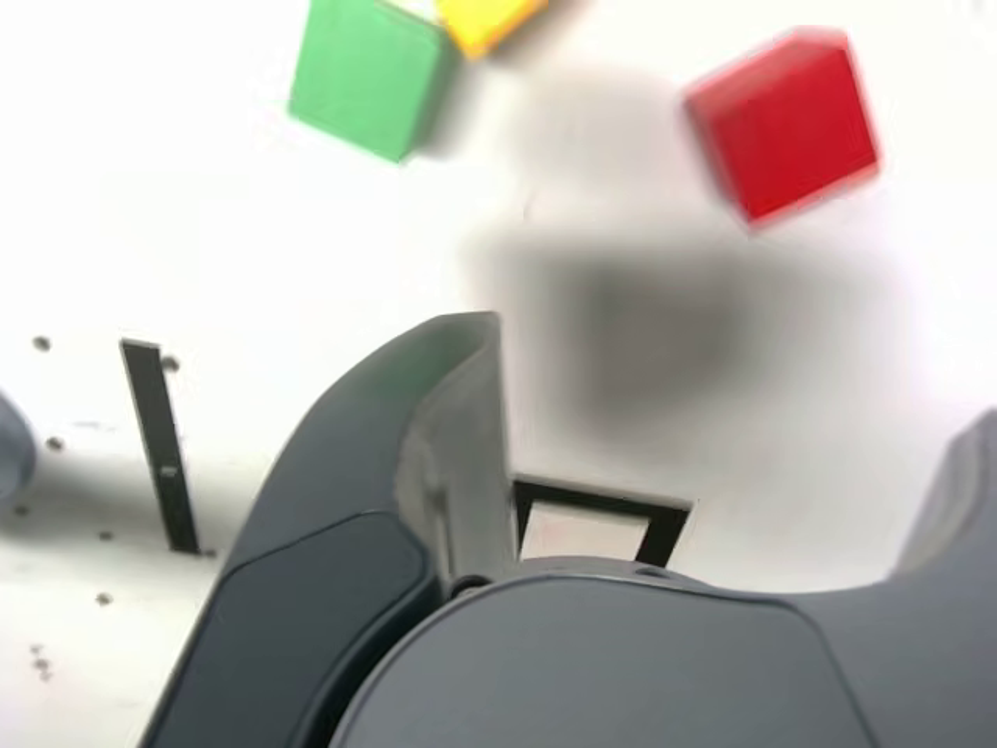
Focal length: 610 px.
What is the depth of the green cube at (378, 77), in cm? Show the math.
Actual size ≈ 4.4 cm
Opposite edges: (303, 43), (439, 105)
Size in pixels = sqrt((439 - 303)^2 + (105 - 43)^2) = 149 px
Depth = focal length * actual size / size in pixels = 610 * 4.4 / 149 = 18.0 cm
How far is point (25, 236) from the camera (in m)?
0.262
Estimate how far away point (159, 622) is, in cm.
40.9
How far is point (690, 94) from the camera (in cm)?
20.3
